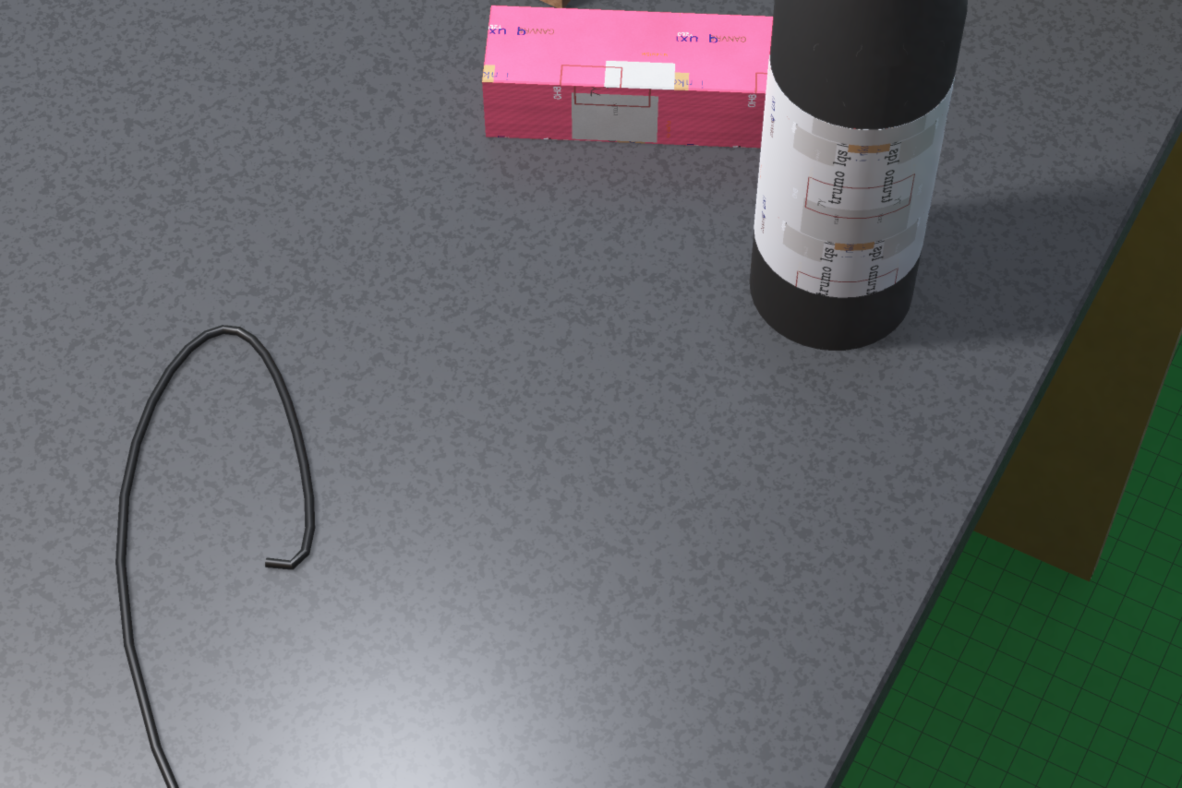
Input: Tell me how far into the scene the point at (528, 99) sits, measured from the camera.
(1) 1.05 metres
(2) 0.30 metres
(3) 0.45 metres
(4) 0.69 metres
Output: (1) 1.05 metres
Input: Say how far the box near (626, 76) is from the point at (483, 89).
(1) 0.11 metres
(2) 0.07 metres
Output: (2) 0.07 metres
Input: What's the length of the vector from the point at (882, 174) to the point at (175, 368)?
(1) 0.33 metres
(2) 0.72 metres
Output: (1) 0.33 metres
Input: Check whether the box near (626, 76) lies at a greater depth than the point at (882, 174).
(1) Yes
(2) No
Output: (1) Yes
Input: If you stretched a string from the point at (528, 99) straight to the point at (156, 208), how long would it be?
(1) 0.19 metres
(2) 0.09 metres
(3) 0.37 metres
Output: (1) 0.19 metres
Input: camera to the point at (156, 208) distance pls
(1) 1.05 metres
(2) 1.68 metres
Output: (1) 1.05 metres
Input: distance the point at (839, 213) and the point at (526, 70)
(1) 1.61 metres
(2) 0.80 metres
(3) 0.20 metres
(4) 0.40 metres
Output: (3) 0.20 metres
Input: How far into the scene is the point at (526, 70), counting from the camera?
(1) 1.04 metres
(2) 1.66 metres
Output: (1) 1.04 metres
